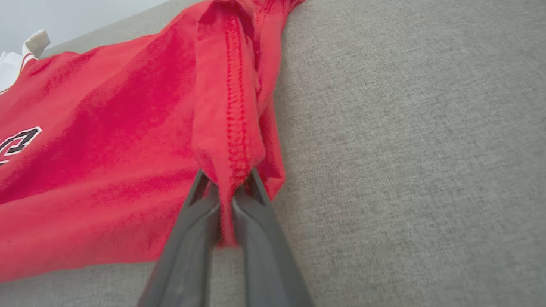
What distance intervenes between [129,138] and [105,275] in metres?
0.074

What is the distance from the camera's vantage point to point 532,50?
16.3cm

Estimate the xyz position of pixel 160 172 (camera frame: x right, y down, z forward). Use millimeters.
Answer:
(-56, 10, 141)

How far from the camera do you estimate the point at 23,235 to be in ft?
0.440

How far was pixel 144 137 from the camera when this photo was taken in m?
0.164

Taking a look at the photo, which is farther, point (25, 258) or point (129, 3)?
point (129, 3)

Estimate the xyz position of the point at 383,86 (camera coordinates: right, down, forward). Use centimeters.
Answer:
(5.9, -3.6, 16.5)

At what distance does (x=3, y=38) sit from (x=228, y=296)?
2.173 ft

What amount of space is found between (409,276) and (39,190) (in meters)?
0.192

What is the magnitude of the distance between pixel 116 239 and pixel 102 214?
1.5 centimetres

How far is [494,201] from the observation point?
0.126 metres

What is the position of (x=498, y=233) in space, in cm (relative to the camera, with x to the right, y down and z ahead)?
(8.4, 3.0, 12.0)

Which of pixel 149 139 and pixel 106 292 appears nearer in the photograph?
pixel 106 292

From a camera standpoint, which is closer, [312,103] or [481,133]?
[481,133]

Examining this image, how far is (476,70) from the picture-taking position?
0.529ft

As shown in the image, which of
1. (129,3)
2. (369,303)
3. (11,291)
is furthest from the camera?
(129,3)

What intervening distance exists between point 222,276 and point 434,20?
19.3cm

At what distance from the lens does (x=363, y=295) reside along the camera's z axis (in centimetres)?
11.6

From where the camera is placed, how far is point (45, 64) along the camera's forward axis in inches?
9.42

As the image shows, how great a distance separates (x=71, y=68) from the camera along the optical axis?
0.759ft

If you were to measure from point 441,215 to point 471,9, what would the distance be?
0.144m

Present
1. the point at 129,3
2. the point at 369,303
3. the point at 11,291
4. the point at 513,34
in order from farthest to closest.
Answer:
the point at 129,3 → the point at 513,34 → the point at 11,291 → the point at 369,303

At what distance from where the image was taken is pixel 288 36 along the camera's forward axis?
8.10 inches
